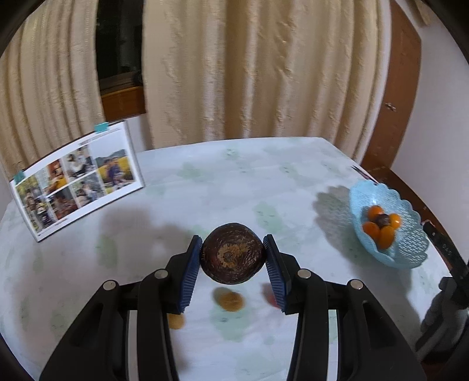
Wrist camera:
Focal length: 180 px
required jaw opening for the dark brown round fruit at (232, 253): 1.6 inches
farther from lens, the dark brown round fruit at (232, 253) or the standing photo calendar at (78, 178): the standing photo calendar
